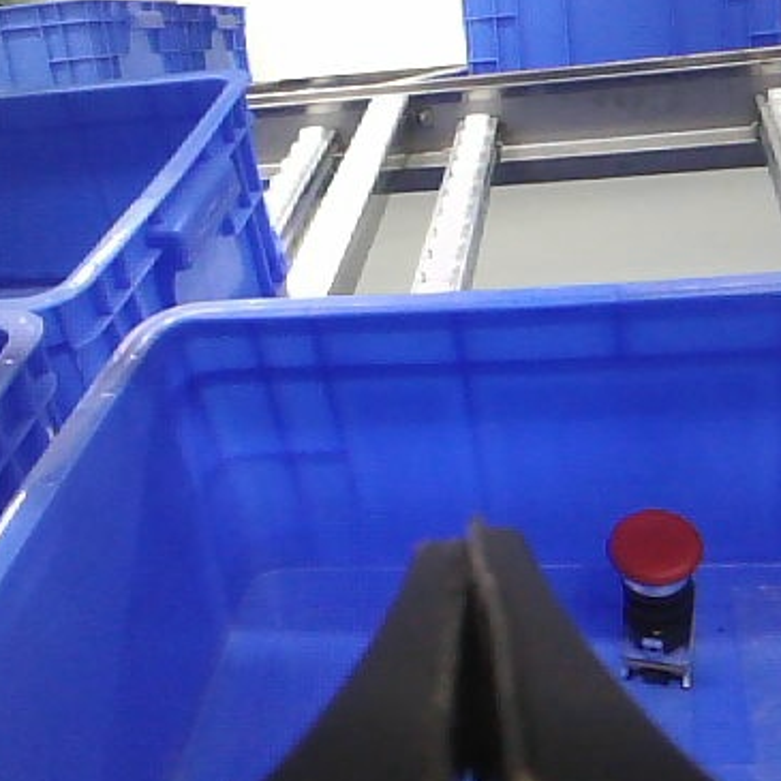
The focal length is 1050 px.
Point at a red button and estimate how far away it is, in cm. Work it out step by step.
Location: (653, 544)
Opposite edges: (608, 547), (702, 547)
Span in pixels = 702 − 608 = 94 px
Actual span ≈ 3.8 cm
Depth = focal length × actual span / span in pixels = 1050 × 3.8 / 94 = 42.4 cm
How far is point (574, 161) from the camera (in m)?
1.087
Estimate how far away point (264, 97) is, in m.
1.164
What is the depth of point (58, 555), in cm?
38.3
